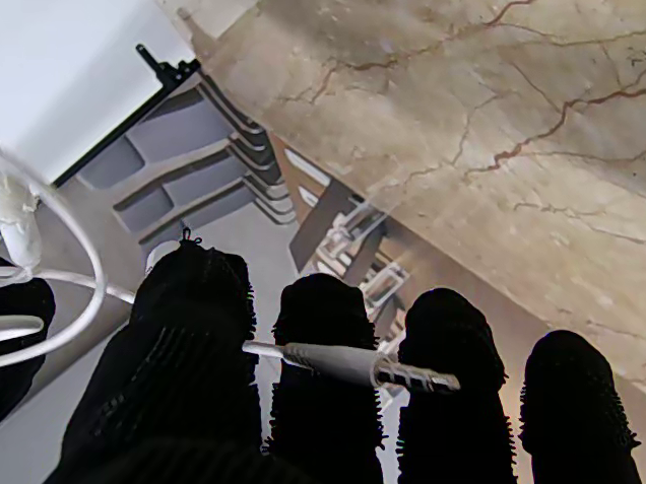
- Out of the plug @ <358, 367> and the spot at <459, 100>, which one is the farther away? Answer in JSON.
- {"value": "spot at <459, 100>"}
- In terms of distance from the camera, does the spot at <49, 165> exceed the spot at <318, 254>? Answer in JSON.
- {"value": true}
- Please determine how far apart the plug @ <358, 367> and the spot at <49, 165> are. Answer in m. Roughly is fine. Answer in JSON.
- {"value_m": 1.64}
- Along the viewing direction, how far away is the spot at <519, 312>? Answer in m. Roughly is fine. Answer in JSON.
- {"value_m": 0.51}
